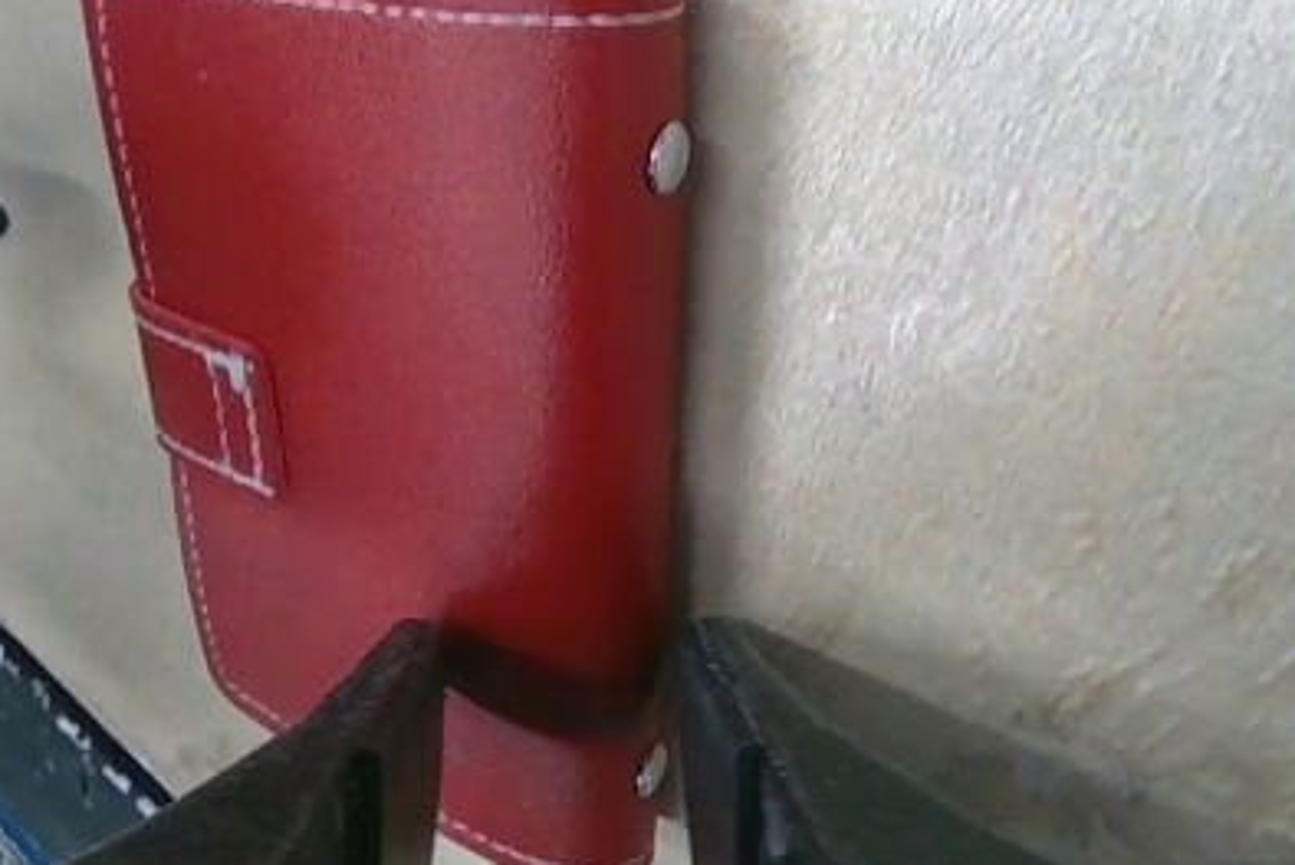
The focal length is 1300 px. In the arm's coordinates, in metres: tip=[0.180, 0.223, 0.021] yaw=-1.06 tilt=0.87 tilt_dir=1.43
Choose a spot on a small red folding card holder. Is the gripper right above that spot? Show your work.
Small red folding card holder: at (399, 159)
Spot straight below the gripper: (560, 641)
Gap right in the picture ≈ -0.012 m
Gap up in the picture ≈ 0.055 m
Picture right, in the arm's axes = (cos(yaw), sin(yaw)) = (cos(-1.06), sin(-1.06)) = (0.489, -0.872)
Picture up, in the arm's axes = (-sin(yaw), cos(yaw)) = (0.872, 0.489)
Move = gap right × picture right + gap up × picture up = -0.012 × (0.489, -0.872) + 0.055 × (0.872, 0.489) = (0.042, 0.037) m
Goal = tip + move = (0.180, 0.223) + (0.042, 0.037) = (0.222, 0.260) m
Distance to move = √(0.042² + 0.037²) = 0.056 m
Lined up (within 0.02 m)? 0.056 ≥ 0.02, so no
